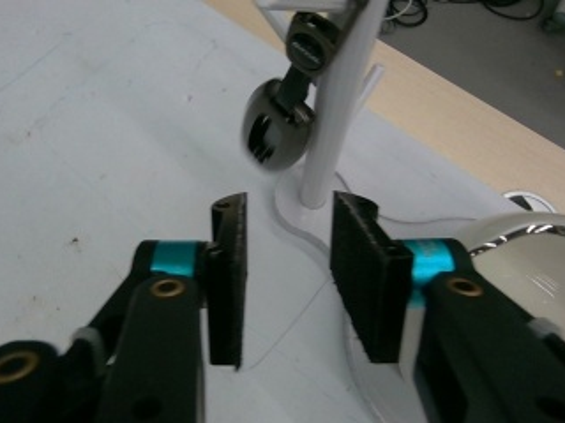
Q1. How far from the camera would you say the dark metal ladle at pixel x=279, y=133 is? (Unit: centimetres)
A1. 20.6

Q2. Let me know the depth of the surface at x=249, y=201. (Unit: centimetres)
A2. 29.9

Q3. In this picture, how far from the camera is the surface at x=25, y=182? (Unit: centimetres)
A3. 29.9

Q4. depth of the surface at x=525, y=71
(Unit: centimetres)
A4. 116.1

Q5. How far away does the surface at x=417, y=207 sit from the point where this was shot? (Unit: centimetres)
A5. 30.7

